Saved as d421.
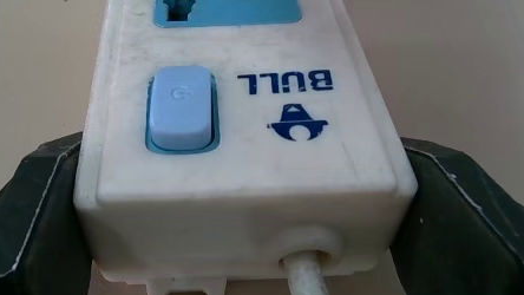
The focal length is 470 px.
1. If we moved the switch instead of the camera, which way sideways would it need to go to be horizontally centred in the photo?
right
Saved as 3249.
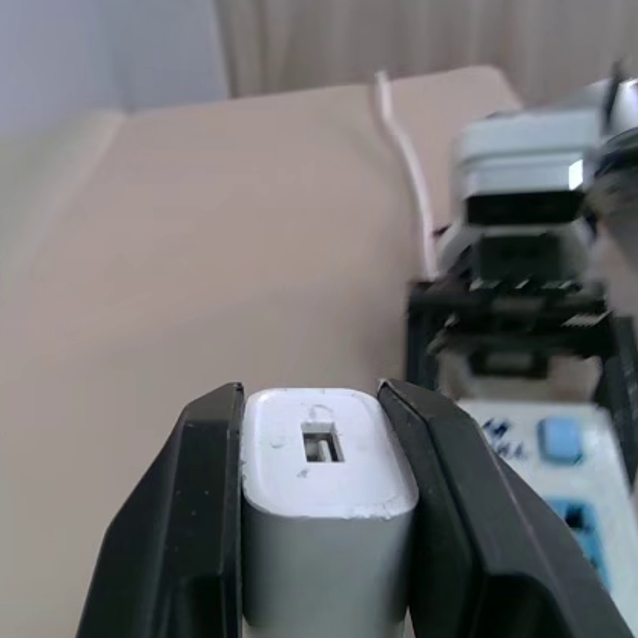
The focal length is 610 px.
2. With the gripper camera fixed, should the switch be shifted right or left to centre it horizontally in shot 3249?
left
